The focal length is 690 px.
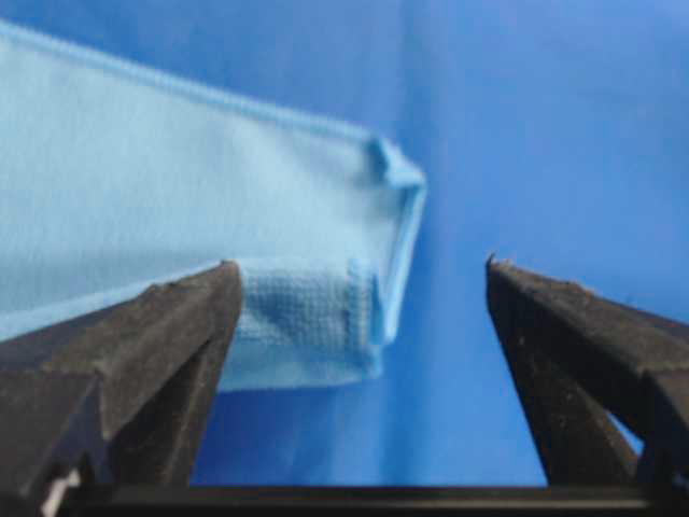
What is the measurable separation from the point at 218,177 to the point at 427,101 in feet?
0.325

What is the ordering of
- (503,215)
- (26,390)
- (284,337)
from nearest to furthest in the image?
(26,390) → (284,337) → (503,215)

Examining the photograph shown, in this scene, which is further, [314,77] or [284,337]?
[314,77]

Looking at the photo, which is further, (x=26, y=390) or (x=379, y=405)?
(x=379, y=405)

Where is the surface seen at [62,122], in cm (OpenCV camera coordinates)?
(-8.7, -4.2, 21.9)

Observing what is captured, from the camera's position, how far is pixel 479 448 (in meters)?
0.227

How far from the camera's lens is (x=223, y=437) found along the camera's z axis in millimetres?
206

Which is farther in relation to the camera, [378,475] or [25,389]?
[378,475]

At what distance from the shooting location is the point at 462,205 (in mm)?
261

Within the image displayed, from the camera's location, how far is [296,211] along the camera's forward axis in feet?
0.756

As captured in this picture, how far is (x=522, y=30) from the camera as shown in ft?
1.005

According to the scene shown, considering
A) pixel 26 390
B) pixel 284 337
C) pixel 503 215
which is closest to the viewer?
pixel 26 390

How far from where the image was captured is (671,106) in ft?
1.031

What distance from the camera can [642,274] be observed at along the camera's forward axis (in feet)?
0.896

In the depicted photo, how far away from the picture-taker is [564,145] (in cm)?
28.7

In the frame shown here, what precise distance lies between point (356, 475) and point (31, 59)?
17.2 centimetres

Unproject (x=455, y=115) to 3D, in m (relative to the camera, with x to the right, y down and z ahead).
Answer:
(0.050, -0.056, 0.277)

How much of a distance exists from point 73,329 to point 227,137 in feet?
0.477

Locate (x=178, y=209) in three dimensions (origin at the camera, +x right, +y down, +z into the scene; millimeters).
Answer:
(-48, -14, 215)

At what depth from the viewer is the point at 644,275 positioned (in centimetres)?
27.3

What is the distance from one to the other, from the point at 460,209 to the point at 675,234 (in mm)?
99

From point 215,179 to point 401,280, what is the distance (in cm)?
7.3

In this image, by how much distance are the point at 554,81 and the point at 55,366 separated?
26.8cm
